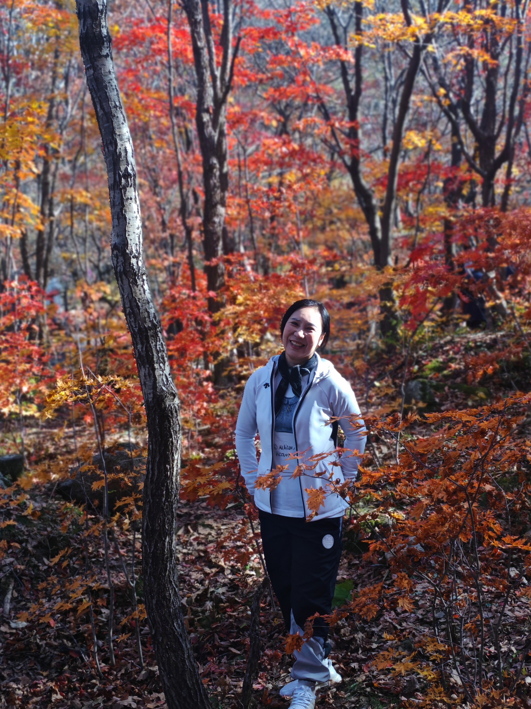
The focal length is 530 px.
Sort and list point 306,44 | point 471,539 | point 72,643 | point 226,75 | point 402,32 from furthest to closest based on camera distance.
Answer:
point 306,44 > point 226,75 > point 402,32 > point 72,643 > point 471,539

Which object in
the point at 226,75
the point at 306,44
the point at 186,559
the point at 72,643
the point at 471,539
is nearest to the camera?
the point at 471,539

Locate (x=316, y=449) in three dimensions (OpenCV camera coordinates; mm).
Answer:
(252, 467, 2621)

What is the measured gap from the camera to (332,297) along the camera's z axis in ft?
34.9

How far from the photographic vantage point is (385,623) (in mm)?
3407

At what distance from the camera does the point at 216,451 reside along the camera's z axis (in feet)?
22.5

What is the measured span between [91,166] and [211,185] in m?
15.5

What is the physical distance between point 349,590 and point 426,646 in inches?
52.7

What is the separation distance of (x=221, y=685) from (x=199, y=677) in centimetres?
55

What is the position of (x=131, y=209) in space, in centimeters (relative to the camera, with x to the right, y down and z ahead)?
(-61, -66, 246)

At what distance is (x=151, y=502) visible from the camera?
8.22 feet

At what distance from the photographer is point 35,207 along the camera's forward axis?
12.3 m

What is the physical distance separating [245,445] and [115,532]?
3.05 m

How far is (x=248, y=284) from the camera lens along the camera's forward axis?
8.52 meters

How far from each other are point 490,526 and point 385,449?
3.32m

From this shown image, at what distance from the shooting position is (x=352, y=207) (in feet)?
57.2

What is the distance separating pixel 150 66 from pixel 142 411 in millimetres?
12089

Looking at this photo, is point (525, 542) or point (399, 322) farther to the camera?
point (399, 322)

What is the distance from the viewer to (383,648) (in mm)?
3194

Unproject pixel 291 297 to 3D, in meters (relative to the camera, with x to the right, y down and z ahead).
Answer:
(0.40, -0.88, 8.22)

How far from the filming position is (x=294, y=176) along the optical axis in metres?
13.0

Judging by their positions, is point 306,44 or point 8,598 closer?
point 8,598

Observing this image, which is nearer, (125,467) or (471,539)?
(471,539)
